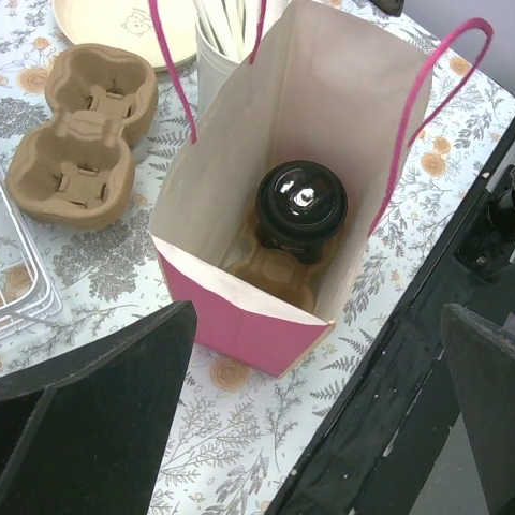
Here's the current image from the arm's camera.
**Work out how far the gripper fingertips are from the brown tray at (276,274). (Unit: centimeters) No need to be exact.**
32

